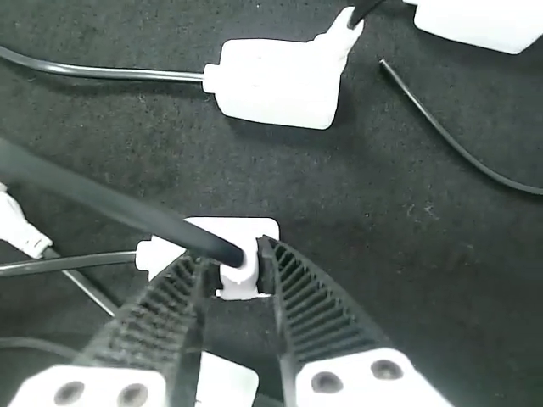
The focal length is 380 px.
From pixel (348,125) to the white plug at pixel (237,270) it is 8.4 centimeters.
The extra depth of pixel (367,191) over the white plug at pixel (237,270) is 4.2 centimeters.
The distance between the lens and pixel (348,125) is 16.8 centimeters.
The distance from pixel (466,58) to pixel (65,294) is 20.1 centimeters.
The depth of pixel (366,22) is 17.4 centimeters.
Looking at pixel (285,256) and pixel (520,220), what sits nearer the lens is pixel (285,256).
